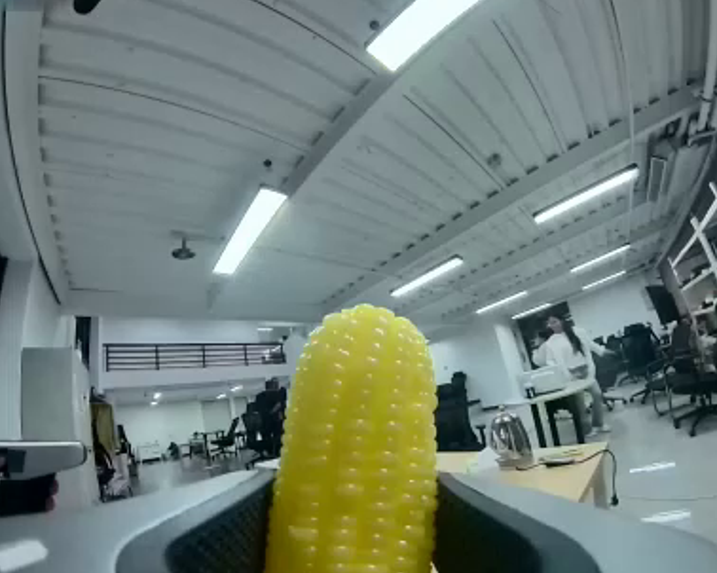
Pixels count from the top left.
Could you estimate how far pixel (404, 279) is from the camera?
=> 4.31 m
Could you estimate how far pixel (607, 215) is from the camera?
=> 3.37 m
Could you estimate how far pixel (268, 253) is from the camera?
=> 3.11 m
